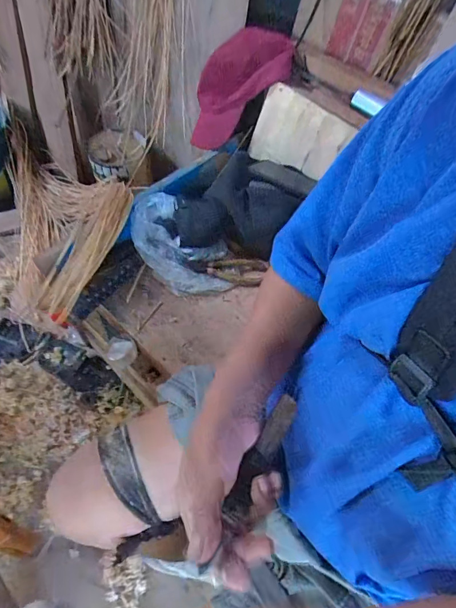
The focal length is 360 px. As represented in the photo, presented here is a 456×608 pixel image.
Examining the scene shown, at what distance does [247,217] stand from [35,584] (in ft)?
2.54

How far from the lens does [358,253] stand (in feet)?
0.97

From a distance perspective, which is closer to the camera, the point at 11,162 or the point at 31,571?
the point at 31,571

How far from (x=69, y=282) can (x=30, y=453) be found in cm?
43.8

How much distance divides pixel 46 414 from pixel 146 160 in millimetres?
687

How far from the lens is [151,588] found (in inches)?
26.32

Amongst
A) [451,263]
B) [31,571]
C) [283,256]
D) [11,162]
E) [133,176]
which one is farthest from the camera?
[11,162]

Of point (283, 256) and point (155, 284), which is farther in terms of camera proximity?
point (155, 284)

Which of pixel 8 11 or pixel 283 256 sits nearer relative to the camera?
pixel 283 256

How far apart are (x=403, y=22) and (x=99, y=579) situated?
44.99 inches

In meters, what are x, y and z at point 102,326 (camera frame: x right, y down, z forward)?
(-0.250, 0.045, 0.719)

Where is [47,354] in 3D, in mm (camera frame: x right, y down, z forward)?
(-440, 123, 883)

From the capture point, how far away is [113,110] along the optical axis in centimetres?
101.7

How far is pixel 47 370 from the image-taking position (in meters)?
0.87

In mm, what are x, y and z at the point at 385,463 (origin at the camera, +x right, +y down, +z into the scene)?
(120, 121, 276)

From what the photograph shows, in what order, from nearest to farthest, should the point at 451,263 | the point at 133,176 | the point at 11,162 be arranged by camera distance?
the point at 451,263, the point at 133,176, the point at 11,162

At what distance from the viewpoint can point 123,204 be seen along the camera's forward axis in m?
0.68

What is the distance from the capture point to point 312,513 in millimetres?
316

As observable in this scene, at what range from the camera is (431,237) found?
228mm

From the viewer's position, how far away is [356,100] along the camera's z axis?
2.159ft

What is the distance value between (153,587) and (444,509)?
0.63m

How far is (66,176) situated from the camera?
122.4 centimetres

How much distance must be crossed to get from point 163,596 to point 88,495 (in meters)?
0.40
